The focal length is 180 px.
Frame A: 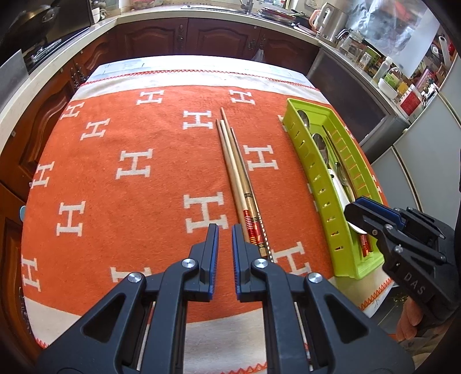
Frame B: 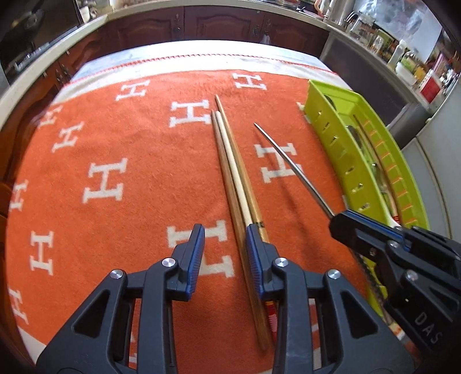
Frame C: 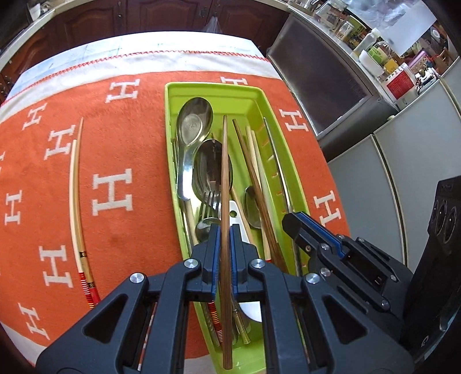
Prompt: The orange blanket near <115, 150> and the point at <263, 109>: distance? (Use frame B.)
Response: approximately 18.0 cm

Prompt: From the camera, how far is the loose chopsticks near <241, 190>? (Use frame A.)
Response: approximately 21.2 cm

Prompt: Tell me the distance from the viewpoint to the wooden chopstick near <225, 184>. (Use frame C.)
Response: approximately 14.1 cm

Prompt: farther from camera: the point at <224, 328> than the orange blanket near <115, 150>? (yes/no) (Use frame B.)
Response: no

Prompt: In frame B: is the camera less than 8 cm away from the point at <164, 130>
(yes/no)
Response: no

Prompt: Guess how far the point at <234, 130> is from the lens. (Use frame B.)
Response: approximately 18.5 cm

